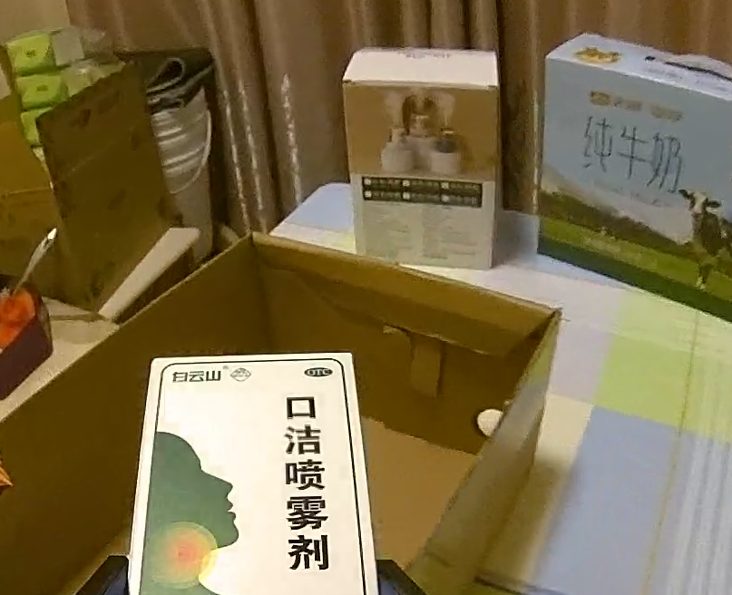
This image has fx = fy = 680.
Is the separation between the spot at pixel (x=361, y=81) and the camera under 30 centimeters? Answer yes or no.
No

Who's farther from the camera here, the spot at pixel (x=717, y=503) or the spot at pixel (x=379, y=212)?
The spot at pixel (x=379, y=212)

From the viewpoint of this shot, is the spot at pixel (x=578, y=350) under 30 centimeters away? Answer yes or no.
No

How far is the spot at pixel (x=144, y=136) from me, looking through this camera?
137 centimeters

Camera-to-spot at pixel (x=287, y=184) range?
177 centimeters

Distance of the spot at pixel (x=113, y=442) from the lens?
38 centimeters

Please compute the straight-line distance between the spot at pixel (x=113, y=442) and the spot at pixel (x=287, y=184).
145 centimeters

